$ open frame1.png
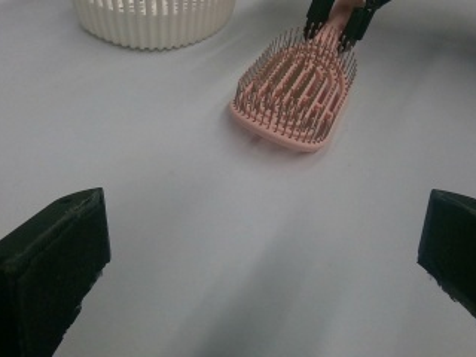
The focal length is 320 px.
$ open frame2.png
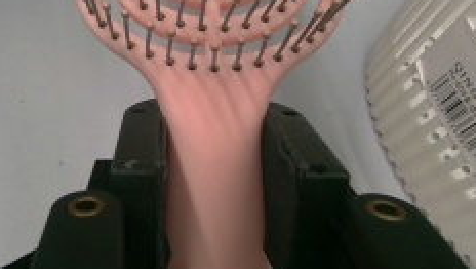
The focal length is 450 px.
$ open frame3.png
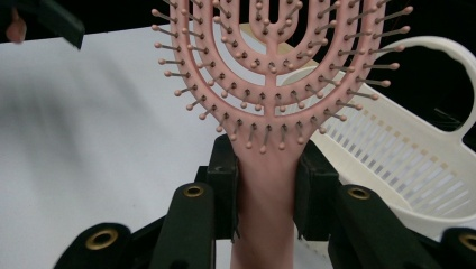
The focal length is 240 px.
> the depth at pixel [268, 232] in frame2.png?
8.7 cm
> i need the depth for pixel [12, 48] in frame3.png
36.1 cm
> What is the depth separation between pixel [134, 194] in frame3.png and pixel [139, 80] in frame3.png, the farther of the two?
12.5 cm
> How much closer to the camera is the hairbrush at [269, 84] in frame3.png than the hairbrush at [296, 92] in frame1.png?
14.4 cm
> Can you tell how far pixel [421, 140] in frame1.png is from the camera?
24.4 cm
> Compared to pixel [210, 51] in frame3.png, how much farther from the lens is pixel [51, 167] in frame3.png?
15.7 cm
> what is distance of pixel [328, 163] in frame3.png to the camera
7.6 cm
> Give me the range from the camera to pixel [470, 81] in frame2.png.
16.1 cm
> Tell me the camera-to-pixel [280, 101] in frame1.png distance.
21.3 cm
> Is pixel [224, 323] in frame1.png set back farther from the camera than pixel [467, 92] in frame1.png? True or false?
false
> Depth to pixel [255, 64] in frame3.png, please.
7.7 cm
